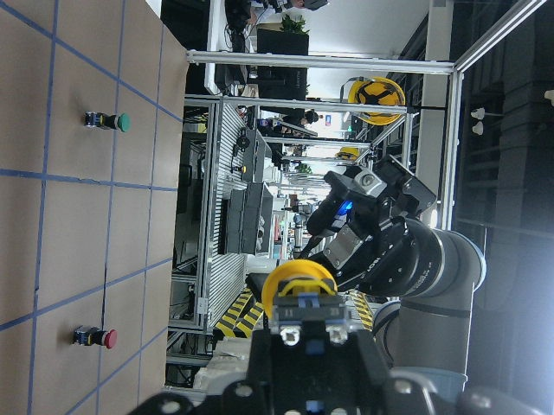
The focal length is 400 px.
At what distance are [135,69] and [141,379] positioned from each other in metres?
0.878

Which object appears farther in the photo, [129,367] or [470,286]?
[129,367]

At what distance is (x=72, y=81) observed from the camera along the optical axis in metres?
0.751

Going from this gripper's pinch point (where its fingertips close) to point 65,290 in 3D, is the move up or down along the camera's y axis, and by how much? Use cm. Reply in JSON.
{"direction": "down", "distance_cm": 10.2}

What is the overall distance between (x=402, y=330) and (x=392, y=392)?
344 millimetres

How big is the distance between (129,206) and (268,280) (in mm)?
907

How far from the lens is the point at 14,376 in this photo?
65.2 cm

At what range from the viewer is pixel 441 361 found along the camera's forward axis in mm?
404

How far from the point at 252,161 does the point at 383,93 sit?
0.941 meters

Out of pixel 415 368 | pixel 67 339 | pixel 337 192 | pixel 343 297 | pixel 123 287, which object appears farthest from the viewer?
pixel 123 287

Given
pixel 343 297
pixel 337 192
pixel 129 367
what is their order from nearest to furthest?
1. pixel 343 297
2. pixel 337 192
3. pixel 129 367

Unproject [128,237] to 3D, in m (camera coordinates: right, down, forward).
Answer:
(-0.389, 0.073, 1.035)

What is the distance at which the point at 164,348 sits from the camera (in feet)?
4.514

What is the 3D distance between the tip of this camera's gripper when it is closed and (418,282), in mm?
196

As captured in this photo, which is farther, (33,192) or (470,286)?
(33,192)

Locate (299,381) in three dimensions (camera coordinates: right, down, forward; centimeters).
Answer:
(0.7, 5.9, 13.8)

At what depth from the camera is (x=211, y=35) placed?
1997mm

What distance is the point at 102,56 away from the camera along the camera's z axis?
84.6 cm

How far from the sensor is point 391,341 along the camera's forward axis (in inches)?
18.77

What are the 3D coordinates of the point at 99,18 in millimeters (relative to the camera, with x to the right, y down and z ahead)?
(-369, -393, 824)

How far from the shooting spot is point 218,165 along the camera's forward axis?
2.035 m

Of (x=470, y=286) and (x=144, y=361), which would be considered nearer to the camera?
(x=470, y=286)

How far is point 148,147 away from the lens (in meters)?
1.117

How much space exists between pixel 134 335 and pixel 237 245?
112.7 cm

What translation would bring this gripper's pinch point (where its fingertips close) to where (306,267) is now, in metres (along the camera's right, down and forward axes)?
(0.001, -0.028, 0.043)

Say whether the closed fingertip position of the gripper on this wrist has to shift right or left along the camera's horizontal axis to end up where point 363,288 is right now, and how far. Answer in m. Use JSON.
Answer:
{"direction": "right", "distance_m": 0.054}

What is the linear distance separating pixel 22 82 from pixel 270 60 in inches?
33.92
